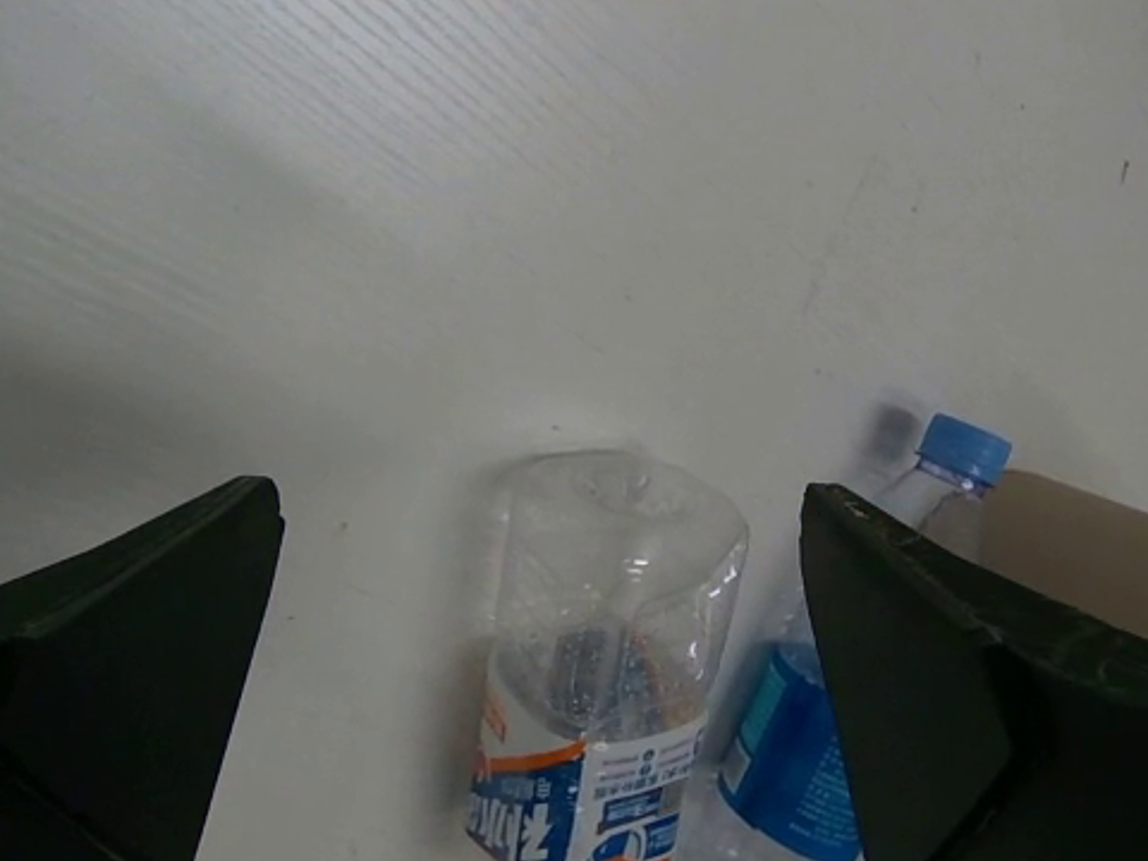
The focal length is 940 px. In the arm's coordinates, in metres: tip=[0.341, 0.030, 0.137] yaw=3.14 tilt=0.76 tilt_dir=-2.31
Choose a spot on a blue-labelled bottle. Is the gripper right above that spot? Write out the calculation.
Blue-labelled bottle: pixel (773, 852)
Where the gripper would land: (294, 322)
Offset right in the picture ≈ 0.150 m
Offset up in the picture ≈ -0.227 m
Picture right, in the arm's axes = (cos(yaw), sin(yaw)) = (cos(3.14), sin(3.14)) = (-1.000, 0.002)
Picture up, in the arm's axes = (-sin(yaw), cos(yaw)) = (-0.002, -1.000)
Move = offset right × picture right + offset up × picture up = 0.150 × (-1.000, 0.002) + (-0.227) × (-0.002, -1.000) = (-0.150, 0.227) m
Goal = tip + move = (0.341, 0.030) + (-0.150, 0.227) = (0.191, 0.257) m
Length of the move = √((-0.150)² + 0.227²) = 0.272 m
Lined up (within 0.02 m)? 0.272 ≥ 0.02, so no
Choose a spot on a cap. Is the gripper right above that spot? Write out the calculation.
Cap: pixel (955, 446)
Where the gripper would land: (294, 322)
Offset right in the picture ≈ 0.238 m
Offset up in the picture ≈ -0.076 m
Picture right, in the arm's axes = (cos(yaw), sin(yaw)) = (cos(3.14), sin(3.14)) = (-1.000, 0.002)
Picture up, in the arm's axes = (-sin(yaw), cos(yaw)) = (-0.002, -1.000)
Move = offset right × picture right + offset up × picture up = 0.238 × (-1.000, 0.002) + (-0.076) × (-0.002, -1.000) = (-0.238, 0.076) m
Goal = tip + move = (0.341, 0.030) + (-0.238, 0.076) = (0.103, 0.106) m
Length of the move = √((-0.238)² + 0.076²) = 0.250 m
Lined up (within 0.02 m)? 0.250 ≥ 0.02, so no
